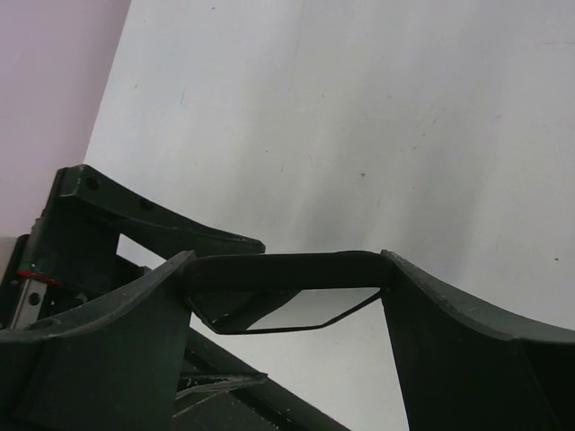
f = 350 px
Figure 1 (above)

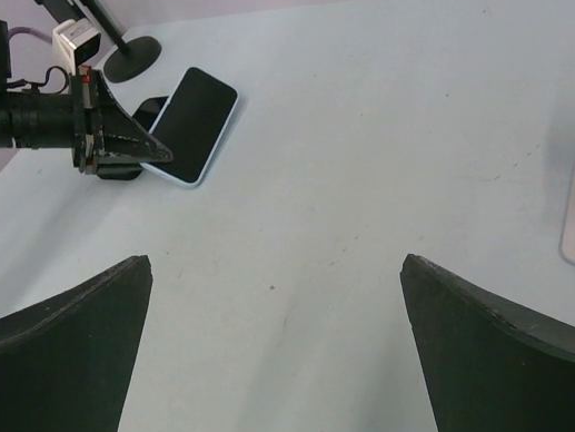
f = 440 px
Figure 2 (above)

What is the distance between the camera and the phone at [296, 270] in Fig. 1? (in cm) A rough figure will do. Approximately 12 centimetres
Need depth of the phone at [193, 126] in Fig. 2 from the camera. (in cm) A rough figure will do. Approximately 53 centimetres
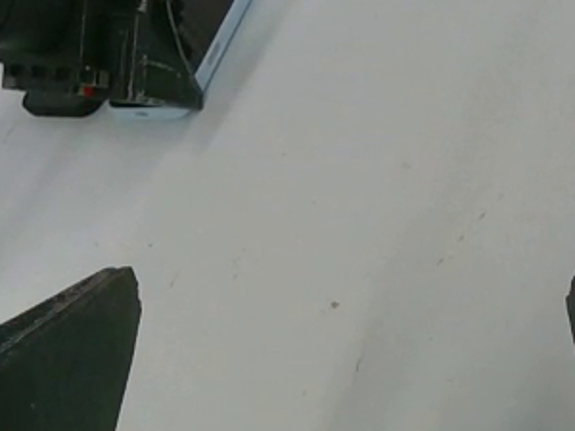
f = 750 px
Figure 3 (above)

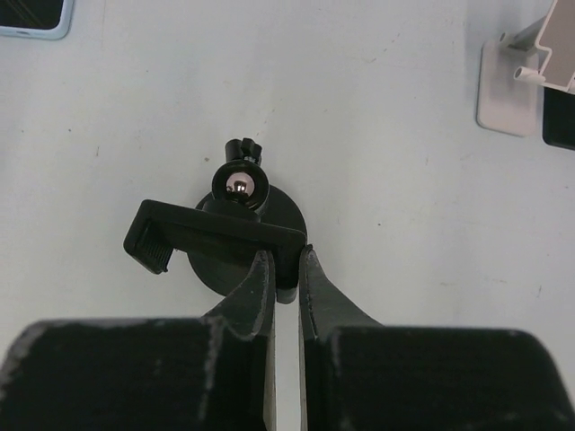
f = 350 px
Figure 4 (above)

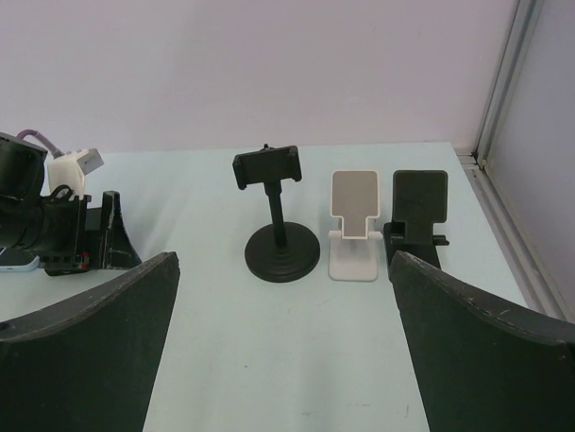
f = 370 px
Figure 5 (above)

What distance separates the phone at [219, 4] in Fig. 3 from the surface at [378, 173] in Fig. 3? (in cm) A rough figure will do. Approximately 21 centimetres
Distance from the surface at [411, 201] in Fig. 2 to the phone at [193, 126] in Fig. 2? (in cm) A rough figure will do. Approximately 28 centimetres
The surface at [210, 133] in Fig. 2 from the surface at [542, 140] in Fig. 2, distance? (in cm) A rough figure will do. Approximately 35 centimetres
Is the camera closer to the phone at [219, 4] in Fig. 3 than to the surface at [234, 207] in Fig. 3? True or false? False
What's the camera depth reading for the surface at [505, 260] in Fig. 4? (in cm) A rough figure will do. Approximately 36 centimetres
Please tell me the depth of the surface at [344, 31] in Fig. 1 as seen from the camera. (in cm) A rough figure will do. Approximately 41 centimetres
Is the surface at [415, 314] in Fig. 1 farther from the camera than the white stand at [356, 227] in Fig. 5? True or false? False
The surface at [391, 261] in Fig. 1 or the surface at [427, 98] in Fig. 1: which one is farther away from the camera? The surface at [427, 98] in Fig. 1
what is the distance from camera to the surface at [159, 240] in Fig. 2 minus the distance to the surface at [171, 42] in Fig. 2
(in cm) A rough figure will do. Approximately -28 centimetres
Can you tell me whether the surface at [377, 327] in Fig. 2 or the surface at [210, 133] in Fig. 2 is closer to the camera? The surface at [377, 327] in Fig. 2
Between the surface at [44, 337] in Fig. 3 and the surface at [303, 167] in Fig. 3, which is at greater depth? The surface at [303, 167] in Fig. 3
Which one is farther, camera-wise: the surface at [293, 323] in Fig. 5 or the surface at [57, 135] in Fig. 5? The surface at [57, 135] in Fig. 5
